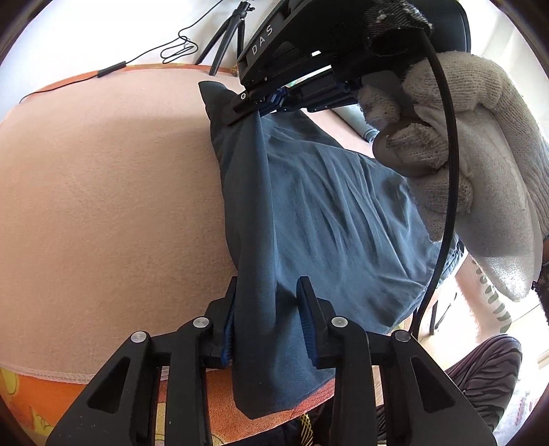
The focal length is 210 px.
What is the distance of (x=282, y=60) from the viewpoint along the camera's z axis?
0.282 ft

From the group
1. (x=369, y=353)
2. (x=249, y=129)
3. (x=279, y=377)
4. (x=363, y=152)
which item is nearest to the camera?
(x=369, y=353)

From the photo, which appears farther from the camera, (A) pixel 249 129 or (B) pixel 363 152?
(B) pixel 363 152

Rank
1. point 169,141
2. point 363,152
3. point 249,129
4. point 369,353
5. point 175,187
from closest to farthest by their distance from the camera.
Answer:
point 369,353
point 249,129
point 175,187
point 169,141
point 363,152

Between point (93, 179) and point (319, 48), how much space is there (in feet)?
0.631

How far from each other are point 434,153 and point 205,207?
15.1cm

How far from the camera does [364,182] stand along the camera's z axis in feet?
0.797

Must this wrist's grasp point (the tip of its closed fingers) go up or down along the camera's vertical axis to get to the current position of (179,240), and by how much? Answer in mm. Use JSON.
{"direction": "up", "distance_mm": 25}

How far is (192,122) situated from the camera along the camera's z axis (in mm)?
221

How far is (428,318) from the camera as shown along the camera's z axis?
0.685m

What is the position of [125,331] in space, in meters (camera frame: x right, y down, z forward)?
(-0.082, 0.059, 0.087)

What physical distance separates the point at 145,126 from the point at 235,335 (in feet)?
0.762

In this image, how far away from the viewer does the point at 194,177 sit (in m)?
0.171

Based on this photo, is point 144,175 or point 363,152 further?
point 363,152

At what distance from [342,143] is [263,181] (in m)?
0.284

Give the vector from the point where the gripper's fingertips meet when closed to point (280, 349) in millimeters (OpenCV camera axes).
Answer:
(6, 34, -27)

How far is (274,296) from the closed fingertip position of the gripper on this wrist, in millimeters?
23

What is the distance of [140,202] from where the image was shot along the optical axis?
5.42 inches

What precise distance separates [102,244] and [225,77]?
16.87 inches

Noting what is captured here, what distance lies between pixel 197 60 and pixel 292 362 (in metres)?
0.605

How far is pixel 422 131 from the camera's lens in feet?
0.203

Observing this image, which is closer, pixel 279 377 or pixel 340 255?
pixel 279 377

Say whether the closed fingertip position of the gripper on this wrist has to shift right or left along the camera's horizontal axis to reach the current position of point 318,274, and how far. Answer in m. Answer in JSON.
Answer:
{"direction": "right", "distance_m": 0.036}

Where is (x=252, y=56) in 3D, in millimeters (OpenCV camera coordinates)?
(-9, -88, 82)

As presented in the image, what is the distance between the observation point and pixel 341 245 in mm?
178

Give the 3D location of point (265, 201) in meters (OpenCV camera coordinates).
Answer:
(-0.003, -0.015, 0.122)

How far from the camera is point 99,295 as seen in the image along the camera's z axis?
91 mm
